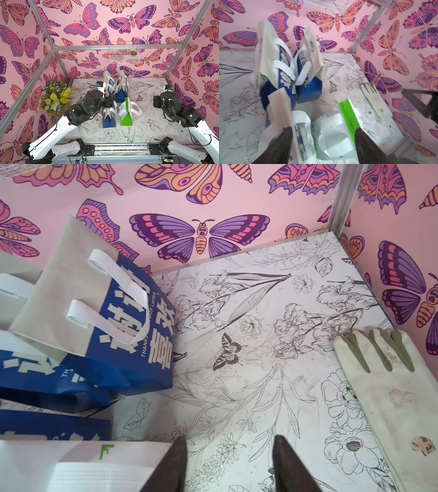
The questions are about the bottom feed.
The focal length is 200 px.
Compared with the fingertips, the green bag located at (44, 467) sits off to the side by 16 centimetres to the left.
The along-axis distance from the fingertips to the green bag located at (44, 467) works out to 4 centimetres.
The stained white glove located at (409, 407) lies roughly 39 centimetres from the fingertips.
